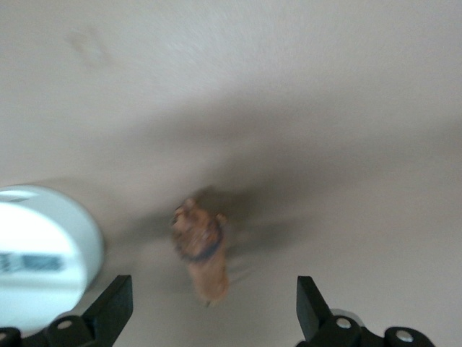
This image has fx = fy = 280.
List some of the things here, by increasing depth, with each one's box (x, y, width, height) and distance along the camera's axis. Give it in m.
brown dog figurine: [172, 198, 57, 108], 0.185 m
white round container: [0, 185, 103, 148], 0.220 m

